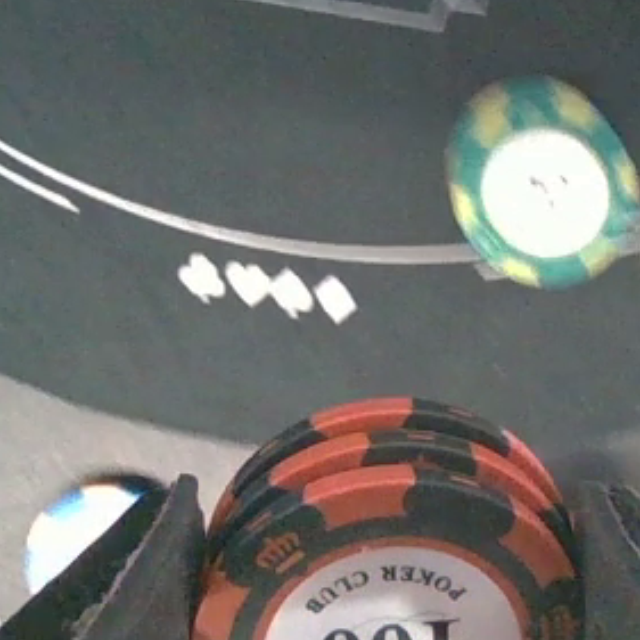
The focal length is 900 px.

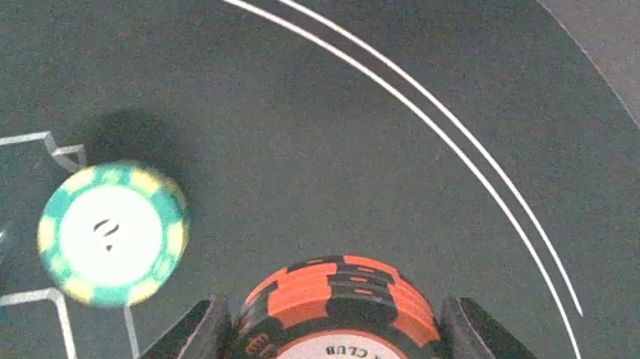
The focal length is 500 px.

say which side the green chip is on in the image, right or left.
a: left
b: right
a: left

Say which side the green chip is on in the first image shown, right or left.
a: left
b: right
b: right

